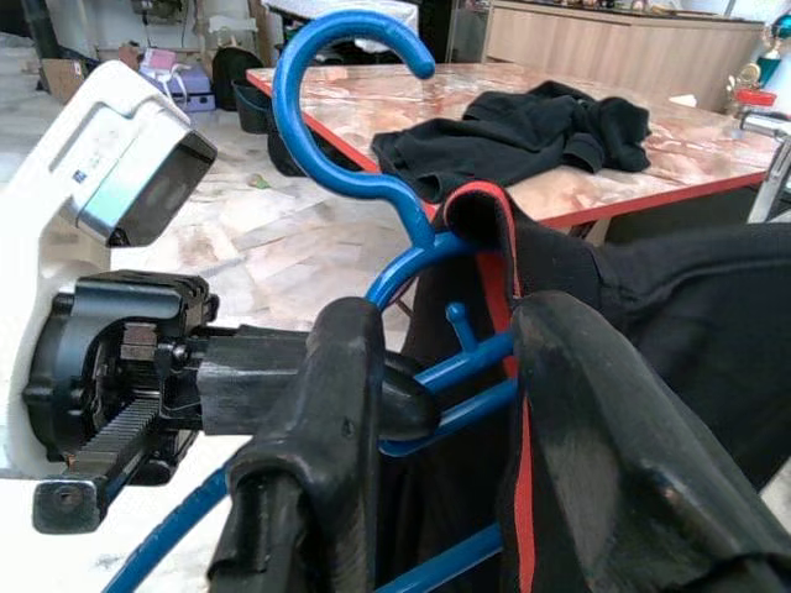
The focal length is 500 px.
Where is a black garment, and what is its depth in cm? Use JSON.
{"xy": [509, 138], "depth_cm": 70.4}
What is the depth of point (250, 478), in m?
0.063
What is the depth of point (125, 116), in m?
0.134
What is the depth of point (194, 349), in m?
0.144
